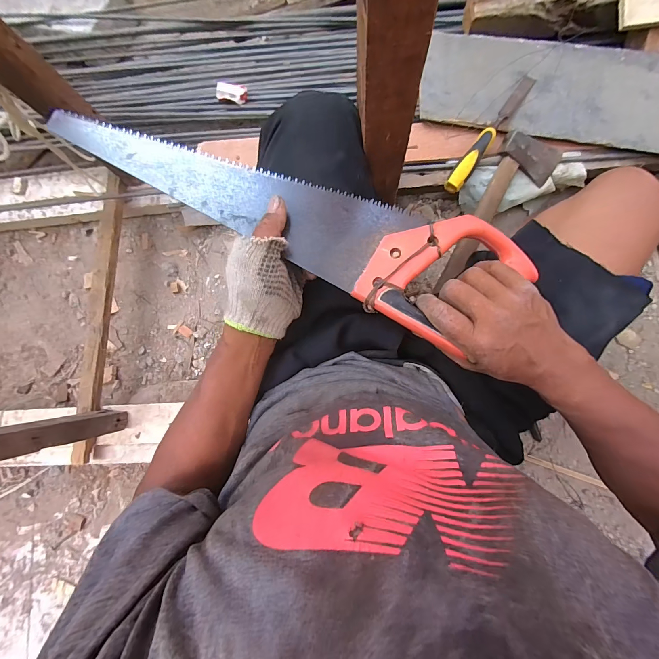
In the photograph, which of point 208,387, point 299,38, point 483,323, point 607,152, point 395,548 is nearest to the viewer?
point 395,548

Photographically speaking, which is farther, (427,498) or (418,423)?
(418,423)

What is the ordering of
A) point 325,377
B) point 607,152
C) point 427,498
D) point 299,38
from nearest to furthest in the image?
point 427,498
point 325,377
point 607,152
point 299,38

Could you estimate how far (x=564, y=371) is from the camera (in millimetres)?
291

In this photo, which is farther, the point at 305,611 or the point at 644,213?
the point at 644,213

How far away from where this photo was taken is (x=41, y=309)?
2.745ft

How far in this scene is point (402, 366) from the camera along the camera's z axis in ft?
1.25

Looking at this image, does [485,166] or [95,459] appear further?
[95,459]

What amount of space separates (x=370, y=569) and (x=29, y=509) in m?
0.91

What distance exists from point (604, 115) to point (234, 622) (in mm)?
817

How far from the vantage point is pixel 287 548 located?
181 millimetres

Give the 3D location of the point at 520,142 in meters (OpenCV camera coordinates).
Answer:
(0.326, -0.318, 0.552)

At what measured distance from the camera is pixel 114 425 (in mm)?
621

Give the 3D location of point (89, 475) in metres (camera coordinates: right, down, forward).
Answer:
(-0.526, 0.320, 0.710)

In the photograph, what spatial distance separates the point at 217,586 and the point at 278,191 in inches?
12.33

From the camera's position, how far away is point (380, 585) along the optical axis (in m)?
0.16

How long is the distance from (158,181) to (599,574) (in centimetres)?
44.8

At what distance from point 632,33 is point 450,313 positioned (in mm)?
699

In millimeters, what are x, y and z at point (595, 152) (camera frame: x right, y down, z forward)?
(473, -315, 576)

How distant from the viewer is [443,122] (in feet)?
1.98

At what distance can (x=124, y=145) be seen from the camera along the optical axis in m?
0.33

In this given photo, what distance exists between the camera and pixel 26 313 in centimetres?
83.8

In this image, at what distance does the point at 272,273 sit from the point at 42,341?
0.86 m
